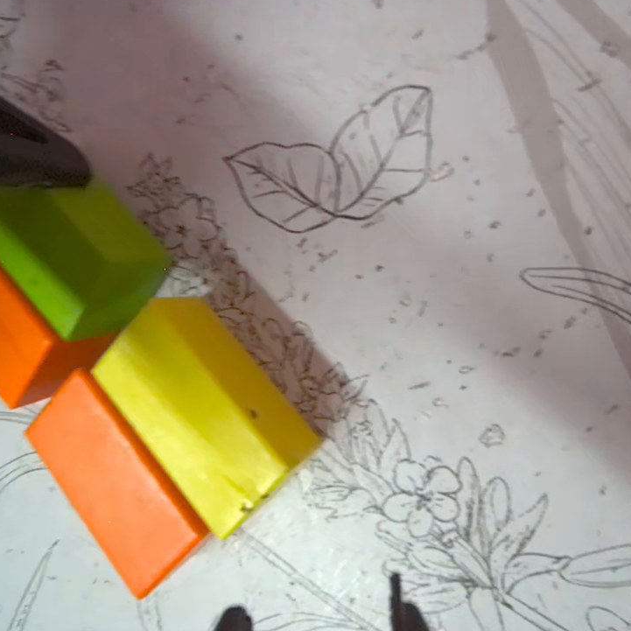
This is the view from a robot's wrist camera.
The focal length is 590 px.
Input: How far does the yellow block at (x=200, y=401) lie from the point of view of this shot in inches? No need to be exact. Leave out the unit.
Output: 6
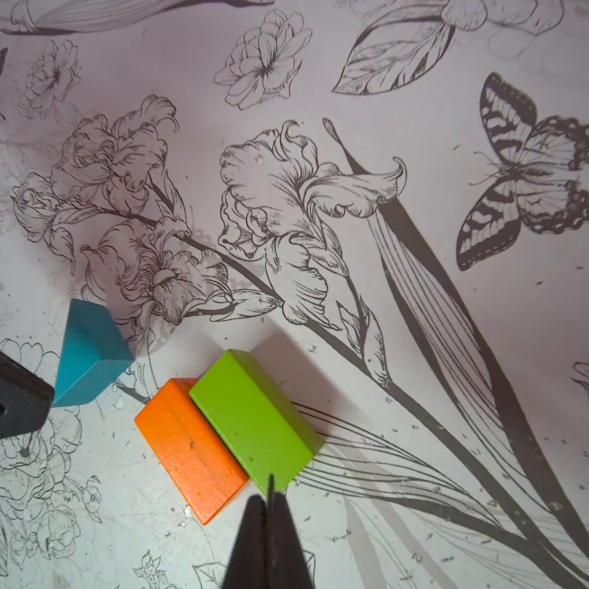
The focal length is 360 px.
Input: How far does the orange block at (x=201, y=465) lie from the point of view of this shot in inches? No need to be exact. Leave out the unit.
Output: 7
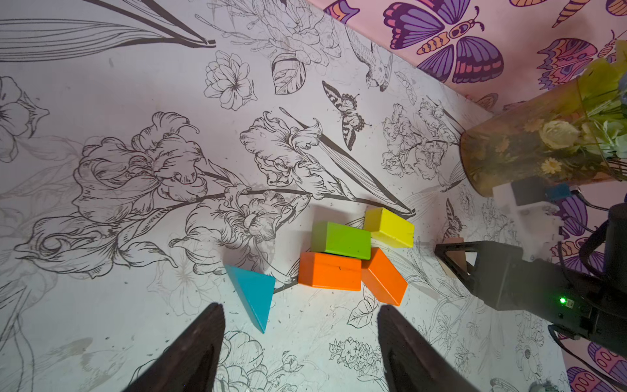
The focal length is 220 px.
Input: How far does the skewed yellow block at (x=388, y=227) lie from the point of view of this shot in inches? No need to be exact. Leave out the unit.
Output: 11
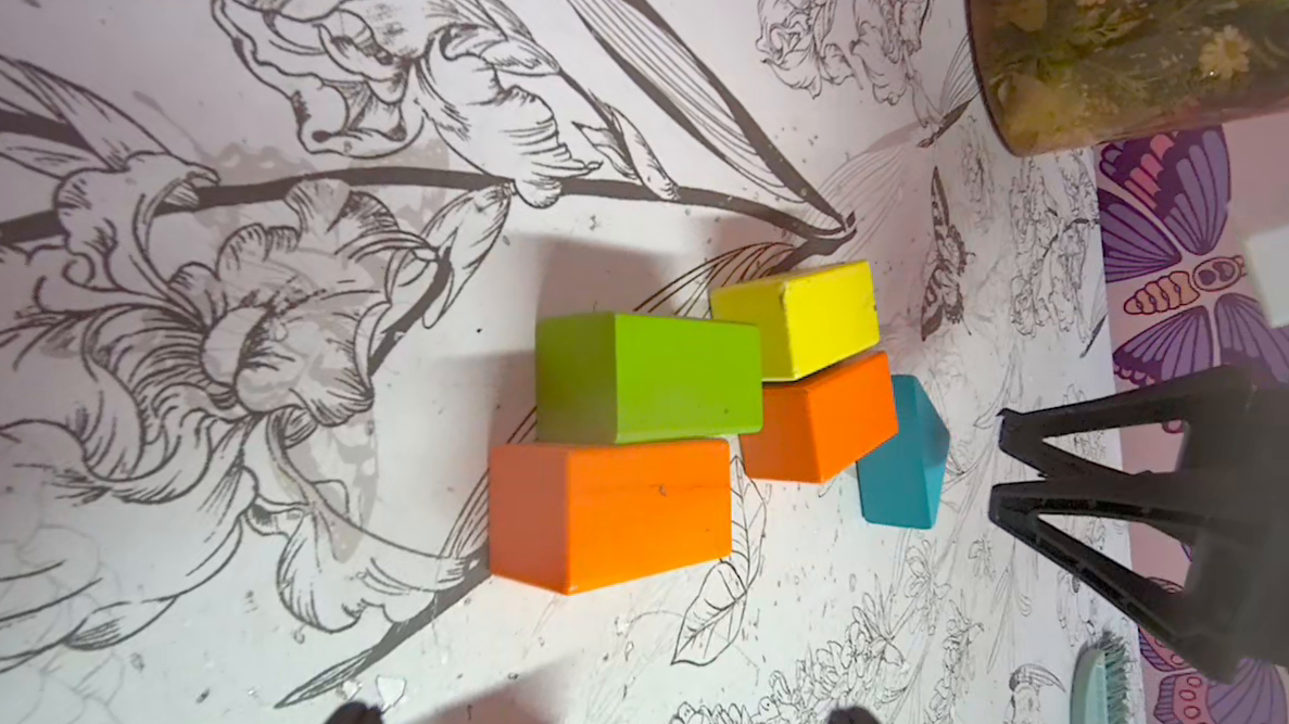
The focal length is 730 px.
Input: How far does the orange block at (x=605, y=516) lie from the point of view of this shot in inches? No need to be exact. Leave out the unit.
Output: 7
